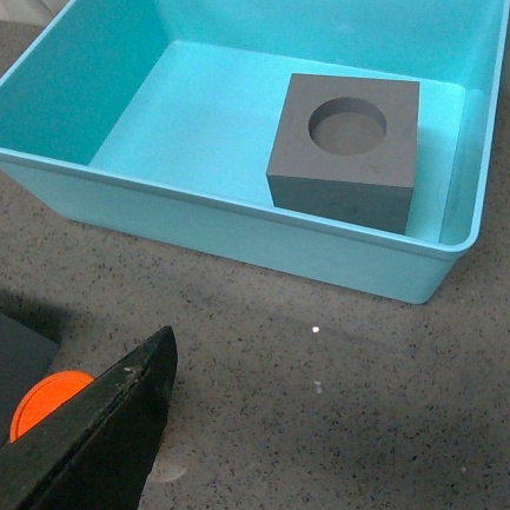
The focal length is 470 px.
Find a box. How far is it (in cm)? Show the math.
Location: (239, 230)
Endpoints: (0, 79), (491, 144)
Size in the image = √((491 − 0)² + (144 − 79)²) = 495 px
True size ≈ 31.9 cm
Distance from the camera = focal length × true size ÷ size in the image = 470 × 31.9 ÷ 495 = 30.3 cm
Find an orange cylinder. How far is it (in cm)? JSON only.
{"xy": [44, 398], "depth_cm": 22.8}
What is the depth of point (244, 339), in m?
0.318
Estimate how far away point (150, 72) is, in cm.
45.6
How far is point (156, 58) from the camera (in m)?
0.460
